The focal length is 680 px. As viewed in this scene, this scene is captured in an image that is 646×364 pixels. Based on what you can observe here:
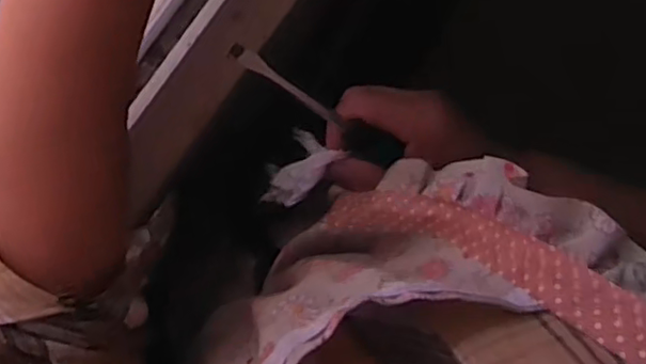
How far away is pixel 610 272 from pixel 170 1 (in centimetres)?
27.9

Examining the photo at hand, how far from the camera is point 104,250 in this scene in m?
0.285

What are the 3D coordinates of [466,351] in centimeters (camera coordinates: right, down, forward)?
(6.0, 7.2, 28.8)

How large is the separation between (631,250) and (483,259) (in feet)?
0.220

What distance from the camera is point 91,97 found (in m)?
0.277

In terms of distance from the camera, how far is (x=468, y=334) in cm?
29.7

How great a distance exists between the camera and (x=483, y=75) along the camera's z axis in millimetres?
1627

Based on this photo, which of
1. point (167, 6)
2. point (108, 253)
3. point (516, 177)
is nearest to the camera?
point (108, 253)

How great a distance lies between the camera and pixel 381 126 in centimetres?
40.0

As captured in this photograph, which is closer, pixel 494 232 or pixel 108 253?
pixel 108 253

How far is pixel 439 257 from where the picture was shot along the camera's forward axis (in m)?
0.351

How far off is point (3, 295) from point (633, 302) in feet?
0.808

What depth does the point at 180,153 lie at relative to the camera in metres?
0.435

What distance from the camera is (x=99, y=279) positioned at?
283 mm

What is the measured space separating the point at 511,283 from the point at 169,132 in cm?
23.0

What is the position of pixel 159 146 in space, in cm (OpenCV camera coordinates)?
(-10.2, -2.2, 42.5)

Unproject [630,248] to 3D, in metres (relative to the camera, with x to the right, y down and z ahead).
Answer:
(0.134, 0.029, 0.298)

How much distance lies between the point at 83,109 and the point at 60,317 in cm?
8.4

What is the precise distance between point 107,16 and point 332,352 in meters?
0.170

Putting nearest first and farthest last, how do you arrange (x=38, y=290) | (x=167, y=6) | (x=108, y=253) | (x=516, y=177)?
1. (x=38, y=290)
2. (x=108, y=253)
3. (x=516, y=177)
4. (x=167, y=6)

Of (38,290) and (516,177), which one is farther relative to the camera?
(516,177)

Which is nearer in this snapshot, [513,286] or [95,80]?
[95,80]

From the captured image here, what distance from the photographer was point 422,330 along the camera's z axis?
308mm
